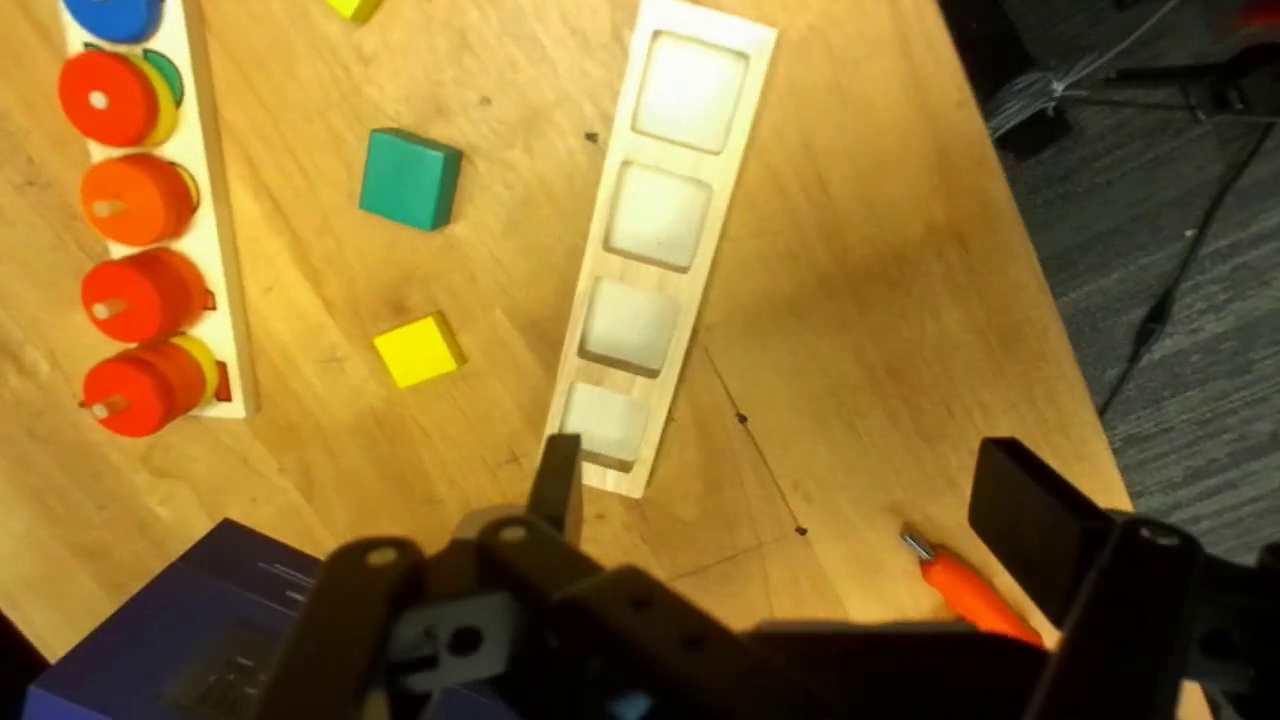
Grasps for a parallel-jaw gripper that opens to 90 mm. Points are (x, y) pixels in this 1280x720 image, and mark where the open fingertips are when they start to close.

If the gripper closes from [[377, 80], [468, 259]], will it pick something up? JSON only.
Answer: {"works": true}

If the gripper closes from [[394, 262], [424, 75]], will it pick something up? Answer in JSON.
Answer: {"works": true}

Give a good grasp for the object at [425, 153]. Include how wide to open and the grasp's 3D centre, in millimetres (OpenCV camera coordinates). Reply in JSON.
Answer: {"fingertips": [[357, 156], [479, 198]], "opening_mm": 55, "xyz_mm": [-96, -80, 315]}

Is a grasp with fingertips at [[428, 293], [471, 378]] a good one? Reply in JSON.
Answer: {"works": true}

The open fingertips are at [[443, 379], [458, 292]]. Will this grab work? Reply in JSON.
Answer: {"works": false, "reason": "slips"}

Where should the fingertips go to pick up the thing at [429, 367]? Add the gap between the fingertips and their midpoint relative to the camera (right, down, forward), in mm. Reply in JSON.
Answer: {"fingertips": [[372, 365], [473, 328]], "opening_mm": 56, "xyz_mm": [-104, -8, 347]}

